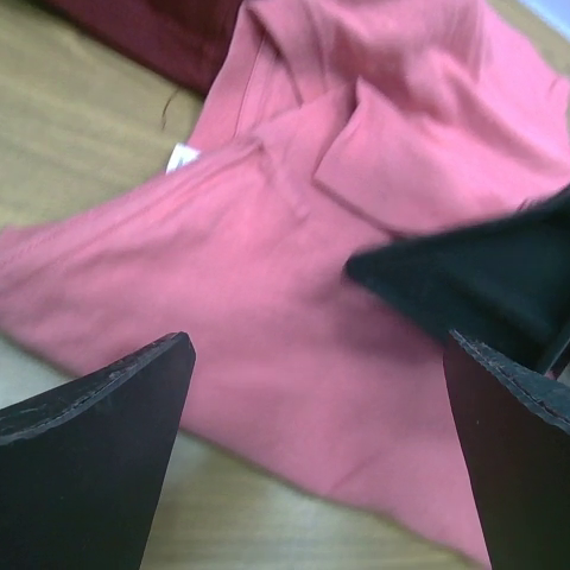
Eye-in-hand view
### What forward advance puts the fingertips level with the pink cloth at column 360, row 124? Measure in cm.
16.2cm

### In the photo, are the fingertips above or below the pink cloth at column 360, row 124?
below

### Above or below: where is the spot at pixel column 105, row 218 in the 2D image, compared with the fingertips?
above

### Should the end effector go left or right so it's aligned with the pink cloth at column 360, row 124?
right

